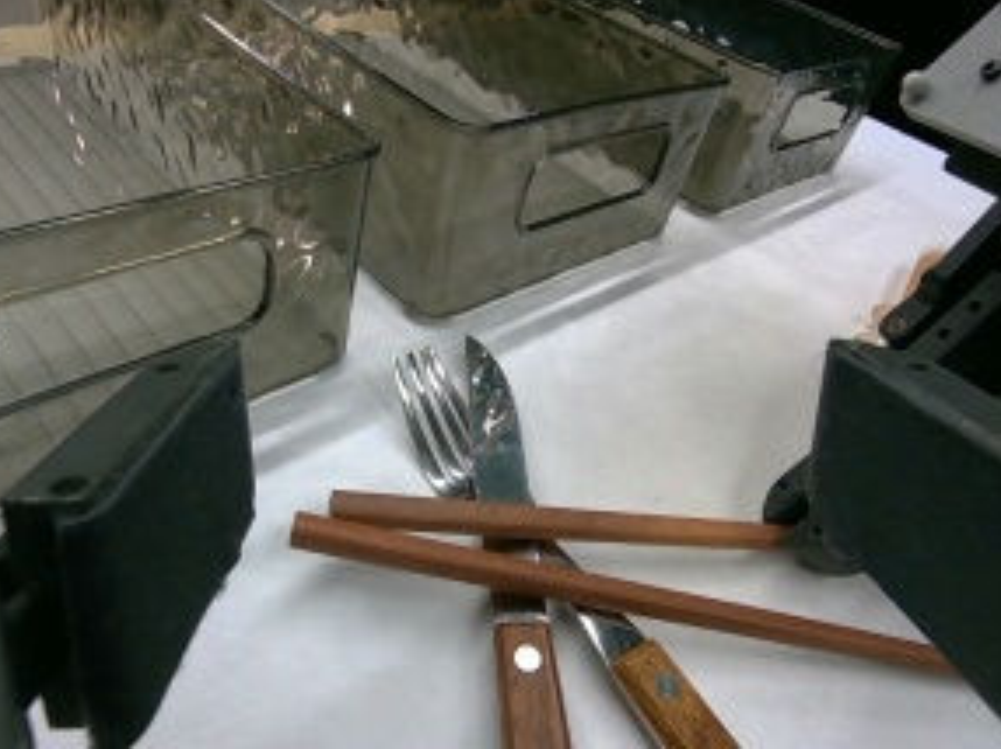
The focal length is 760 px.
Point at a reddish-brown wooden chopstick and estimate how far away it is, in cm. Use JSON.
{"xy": [502, 519], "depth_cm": 19.1}
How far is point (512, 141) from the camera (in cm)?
23.6
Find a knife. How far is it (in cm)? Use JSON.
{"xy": [691, 715], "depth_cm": 16.4}
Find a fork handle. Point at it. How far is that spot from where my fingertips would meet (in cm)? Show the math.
Where the fingertips would meet: at (536, 380), depth: about 11.4 cm
Fork handle: at (526, 635), depth: about 17.3 cm
Ahead = object depth - fingertip depth = 17.3 - 11.4 = 5.9 cm
Right of the fingertips: about 0.3 cm
Down from the fingertips: about 6.2 cm
Distance = sqrt(ahead^2 + right^2 + down^2) = sqrt(5.9^2 + 0.3^2 + 6.2^2) = 8.6 cm
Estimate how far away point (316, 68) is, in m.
0.264
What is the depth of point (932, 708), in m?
0.190
